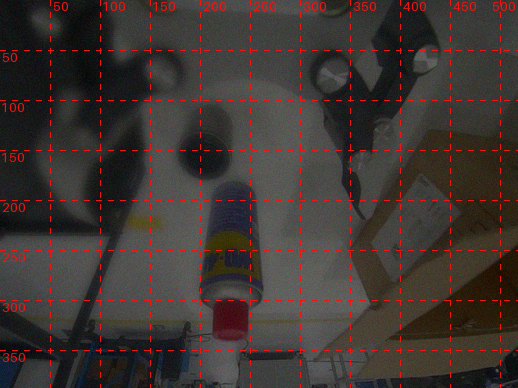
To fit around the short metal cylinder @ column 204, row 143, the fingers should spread 48 mm.
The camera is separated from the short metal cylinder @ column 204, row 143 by 219 mm.
